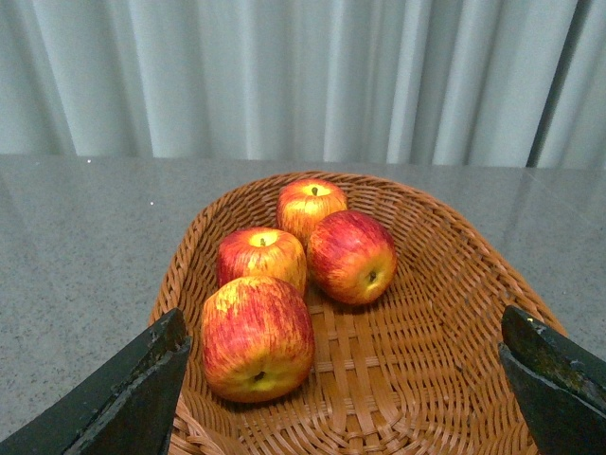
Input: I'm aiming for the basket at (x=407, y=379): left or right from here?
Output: Right.
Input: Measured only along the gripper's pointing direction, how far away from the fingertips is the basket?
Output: 0.091 meters.
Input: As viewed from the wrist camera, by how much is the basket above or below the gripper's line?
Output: 0.140 meters down.
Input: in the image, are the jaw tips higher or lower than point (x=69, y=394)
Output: Higher.
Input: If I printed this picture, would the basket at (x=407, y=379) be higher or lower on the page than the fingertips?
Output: Lower.
